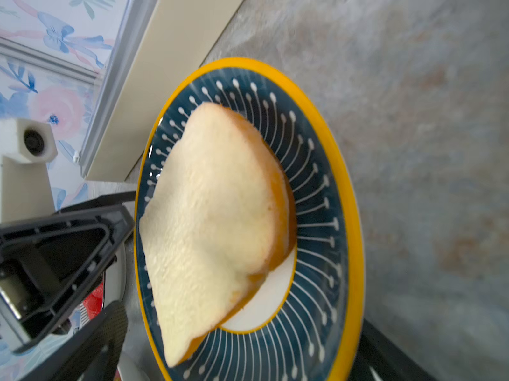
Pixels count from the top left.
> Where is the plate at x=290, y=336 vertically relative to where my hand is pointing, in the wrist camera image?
1.5 cm down.
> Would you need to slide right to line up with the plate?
Yes.
